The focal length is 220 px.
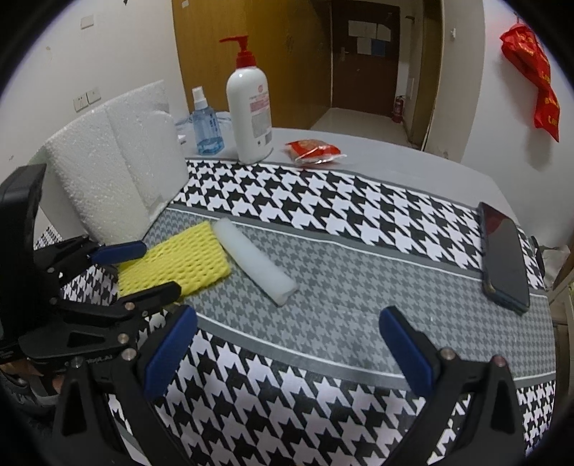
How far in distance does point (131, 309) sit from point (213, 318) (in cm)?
6.7

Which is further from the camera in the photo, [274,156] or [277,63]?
[277,63]

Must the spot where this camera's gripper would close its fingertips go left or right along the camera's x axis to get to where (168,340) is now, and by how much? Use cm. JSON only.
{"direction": "left", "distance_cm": 5.2}

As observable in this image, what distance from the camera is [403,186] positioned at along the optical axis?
0.868 feet

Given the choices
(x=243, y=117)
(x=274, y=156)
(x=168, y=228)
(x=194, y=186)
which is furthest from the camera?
(x=274, y=156)

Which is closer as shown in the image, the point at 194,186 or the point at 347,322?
the point at 347,322

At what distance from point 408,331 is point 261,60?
1604 mm

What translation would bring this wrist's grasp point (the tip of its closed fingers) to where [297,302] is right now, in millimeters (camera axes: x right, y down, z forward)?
(7, 9, 38)

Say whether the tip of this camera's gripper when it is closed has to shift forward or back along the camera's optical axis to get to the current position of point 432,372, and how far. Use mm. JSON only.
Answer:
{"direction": "back", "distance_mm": 73}

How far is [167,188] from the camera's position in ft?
0.829

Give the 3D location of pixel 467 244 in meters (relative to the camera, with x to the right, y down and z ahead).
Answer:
(0.208, 0.001, 0.191)

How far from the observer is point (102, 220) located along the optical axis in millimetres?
161

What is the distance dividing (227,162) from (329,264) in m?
0.245

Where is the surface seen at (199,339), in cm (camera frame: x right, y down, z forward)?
(-6.8, 7.3, 14.8)

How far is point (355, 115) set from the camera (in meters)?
2.865

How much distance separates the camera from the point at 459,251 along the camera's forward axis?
0.614 ft

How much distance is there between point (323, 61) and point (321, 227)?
3.254 m

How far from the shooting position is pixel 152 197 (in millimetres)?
226

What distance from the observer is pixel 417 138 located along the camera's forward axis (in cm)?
209.6

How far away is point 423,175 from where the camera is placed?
285 millimetres

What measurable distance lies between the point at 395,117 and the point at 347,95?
86.5 cm

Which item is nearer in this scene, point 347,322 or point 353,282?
point 347,322

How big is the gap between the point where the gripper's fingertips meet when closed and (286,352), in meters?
0.041

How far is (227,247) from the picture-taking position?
197 mm

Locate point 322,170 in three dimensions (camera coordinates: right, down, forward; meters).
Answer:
(0.048, -0.101, 0.290)

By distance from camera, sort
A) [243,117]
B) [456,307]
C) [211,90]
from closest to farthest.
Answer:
1. [456,307]
2. [243,117]
3. [211,90]

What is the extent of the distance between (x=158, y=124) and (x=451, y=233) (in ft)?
1.208
